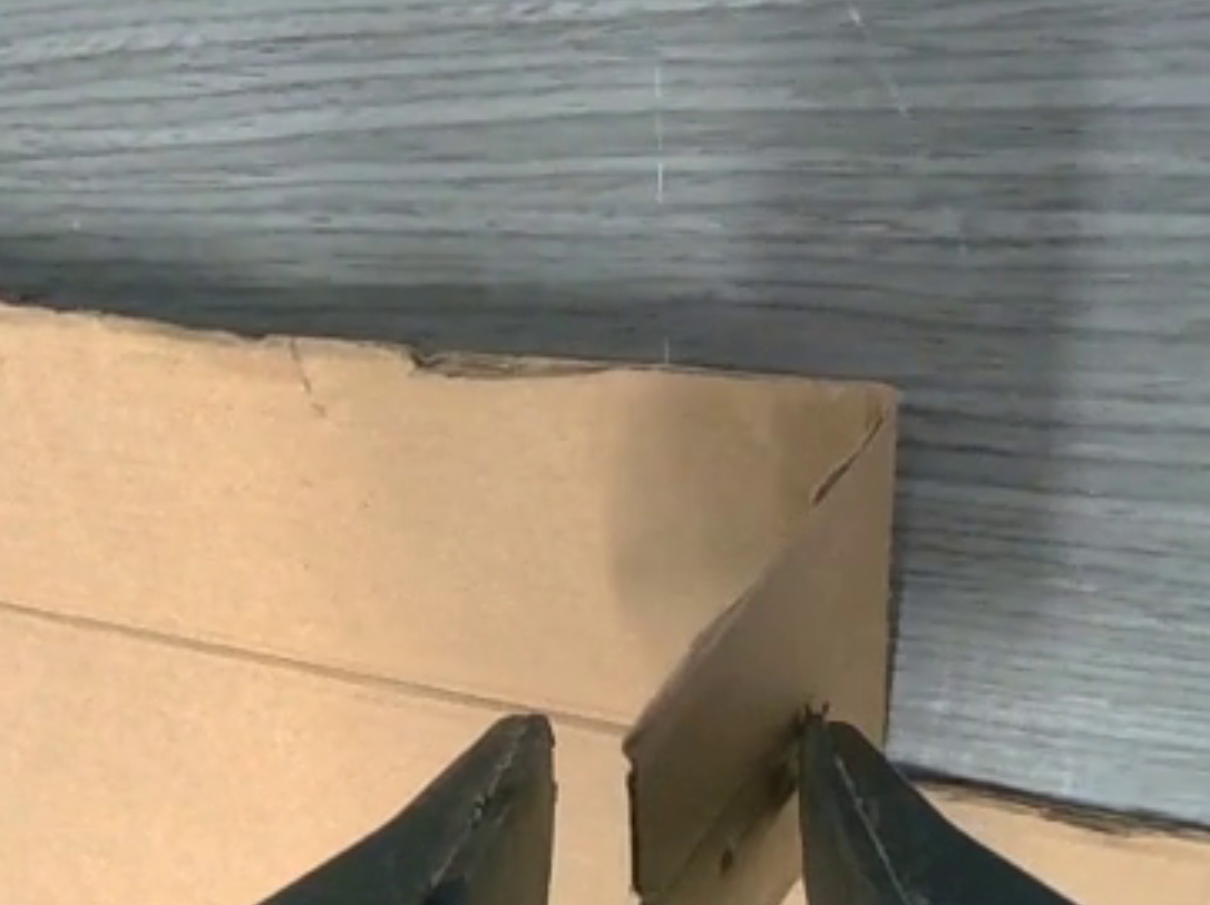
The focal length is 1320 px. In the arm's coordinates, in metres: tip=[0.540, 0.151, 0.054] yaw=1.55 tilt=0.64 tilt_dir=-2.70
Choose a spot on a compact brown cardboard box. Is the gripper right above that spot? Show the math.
Compact brown cardboard box: at (51, 622)
Going straight down, the gripper lands at: (746, 640)
Offset right in the image ≈ -0.122 m
Offset up in the image ≈ -0.011 m
Image right, in the arm's axes = (cos(yaw), sin(yaw)) = (cos(1.55), sin(1.55)) = (0.021, 1.000)
Image up, in the arm's axes = (-sin(yaw), cos(yaw)) = (-1.000, 0.021)
Move = offset right × image right + offset up × image up = -0.122 × (0.021, 1.000) + (-0.011) × (-1.000, 0.021) = (0.008, -0.122) m
New position = tip + move = (0.540, 0.151) + (0.008, -0.122) = (0.548, 0.029) m
Length of the move = √(0.008² + (-0.122)²) = 0.122 m
Lined up (within 0.02 m)? 0.122 ≥ 0.02, so no
